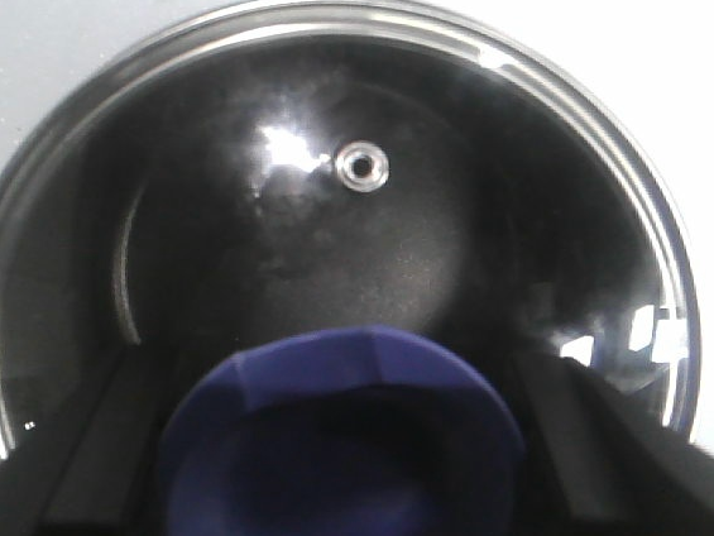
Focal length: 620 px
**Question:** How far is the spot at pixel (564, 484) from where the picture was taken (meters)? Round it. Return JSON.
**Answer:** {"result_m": 0.08}

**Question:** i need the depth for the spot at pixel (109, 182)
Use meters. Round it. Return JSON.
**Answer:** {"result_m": 0.18}

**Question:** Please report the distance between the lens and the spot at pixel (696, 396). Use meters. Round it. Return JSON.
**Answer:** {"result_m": 0.15}

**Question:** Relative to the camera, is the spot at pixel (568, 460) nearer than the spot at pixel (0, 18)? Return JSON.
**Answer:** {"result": true}

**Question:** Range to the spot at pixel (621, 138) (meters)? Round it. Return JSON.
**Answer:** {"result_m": 0.14}

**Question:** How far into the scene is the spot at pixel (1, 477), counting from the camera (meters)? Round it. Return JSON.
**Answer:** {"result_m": 0.07}

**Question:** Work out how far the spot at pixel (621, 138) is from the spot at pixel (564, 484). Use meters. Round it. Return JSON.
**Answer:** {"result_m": 0.09}

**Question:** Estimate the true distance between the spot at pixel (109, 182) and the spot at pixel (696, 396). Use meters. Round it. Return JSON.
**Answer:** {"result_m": 0.16}

